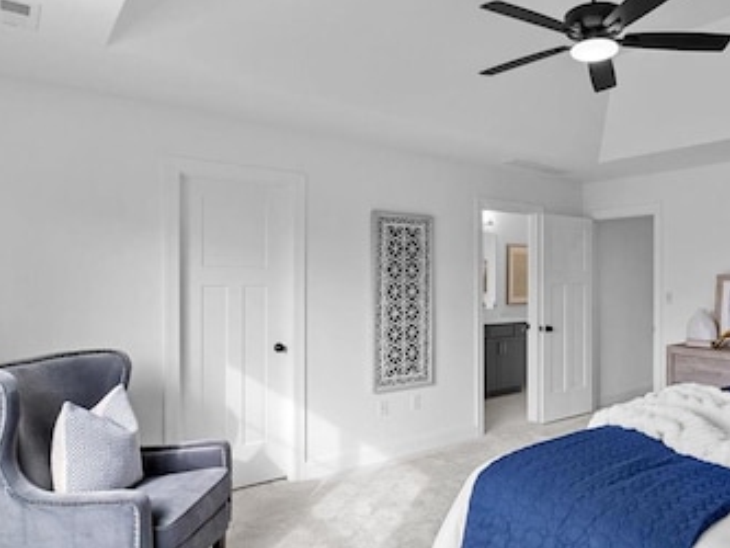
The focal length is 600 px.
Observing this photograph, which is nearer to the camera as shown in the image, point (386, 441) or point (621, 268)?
point (386, 441)

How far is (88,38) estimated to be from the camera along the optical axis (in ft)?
9.32

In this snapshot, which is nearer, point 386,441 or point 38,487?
point 38,487

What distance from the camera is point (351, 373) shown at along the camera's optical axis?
4293mm

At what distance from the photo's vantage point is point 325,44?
3.24 m

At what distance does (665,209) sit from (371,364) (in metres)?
2.84

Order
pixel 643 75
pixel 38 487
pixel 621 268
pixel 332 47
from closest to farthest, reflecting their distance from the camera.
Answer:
pixel 38 487
pixel 332 47
pixel 643 75
pixel 621 268

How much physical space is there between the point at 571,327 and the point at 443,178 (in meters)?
1.87

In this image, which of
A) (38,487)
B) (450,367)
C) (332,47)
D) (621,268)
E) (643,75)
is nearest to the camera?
(38,487)

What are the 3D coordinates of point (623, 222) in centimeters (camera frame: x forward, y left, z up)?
(597, -276, 55)

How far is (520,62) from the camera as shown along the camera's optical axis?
2574mm

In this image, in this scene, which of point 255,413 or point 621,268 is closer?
point 255,413

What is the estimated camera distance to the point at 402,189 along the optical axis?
4.50 metres

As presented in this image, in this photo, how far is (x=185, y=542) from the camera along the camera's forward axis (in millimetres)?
2509

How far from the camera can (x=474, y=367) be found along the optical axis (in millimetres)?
4842

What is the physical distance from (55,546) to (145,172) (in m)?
2.00

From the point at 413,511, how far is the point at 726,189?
3.44 m

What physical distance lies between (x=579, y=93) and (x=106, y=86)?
2962 millimetres

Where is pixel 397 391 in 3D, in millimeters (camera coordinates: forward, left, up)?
(4469, -278, -869)

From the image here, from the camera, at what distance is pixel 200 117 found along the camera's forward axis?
383 centimetres

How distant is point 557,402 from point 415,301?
5.74ft

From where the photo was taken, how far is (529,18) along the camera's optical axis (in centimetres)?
223

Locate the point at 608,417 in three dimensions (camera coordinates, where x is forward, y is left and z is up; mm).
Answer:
(2261, -982, -579)
